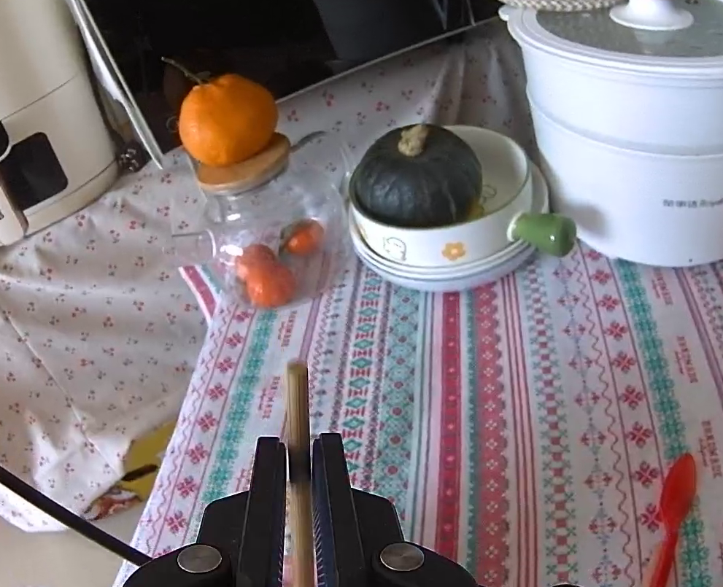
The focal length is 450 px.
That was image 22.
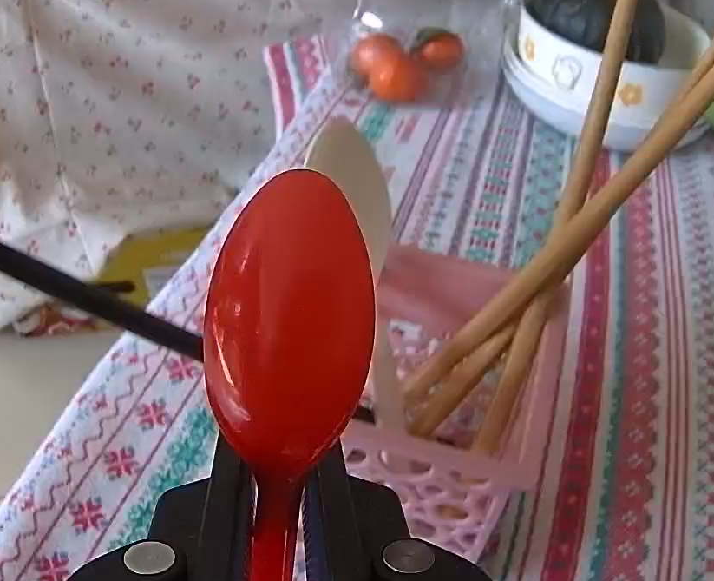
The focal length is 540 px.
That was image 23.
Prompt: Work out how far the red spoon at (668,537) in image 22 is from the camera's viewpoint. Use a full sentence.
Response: The z-distance from the camera to the red spoon at (668,537) in image 22 is 24.9 cm.

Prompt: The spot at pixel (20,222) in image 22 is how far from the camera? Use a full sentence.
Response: The spot at pixel (20,222) in image 22 is at a depth of 47.4 cm.

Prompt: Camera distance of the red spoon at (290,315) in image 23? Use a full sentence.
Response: From where the picture was taken, the red spoon at (290,315) in image 23 is about 9.8 cm away.

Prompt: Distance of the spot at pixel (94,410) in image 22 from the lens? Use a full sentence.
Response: Seen from the camera, the spot at pixel (94,410) in image 22 lies at a depth of 64.1 cm.

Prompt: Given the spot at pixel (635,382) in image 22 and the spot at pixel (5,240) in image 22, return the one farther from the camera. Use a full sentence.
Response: Of the spot at pixel (635,382) in image 22 and the spot at pixel (5,240) in image 22, the more distant from the viewpoint is the spot at pixel (5,240) in image 22.

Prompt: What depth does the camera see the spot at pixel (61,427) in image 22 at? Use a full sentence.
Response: From the lens, the spot at pixel (61,427) in image 22 is about 61.5 cm away.

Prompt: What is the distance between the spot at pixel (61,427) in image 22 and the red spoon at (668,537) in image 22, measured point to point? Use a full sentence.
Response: The 3D distance between the spot at pixel (61,427) in image 22 and the red spoon at (668,537) in image 22 comes to 67.8 cm.

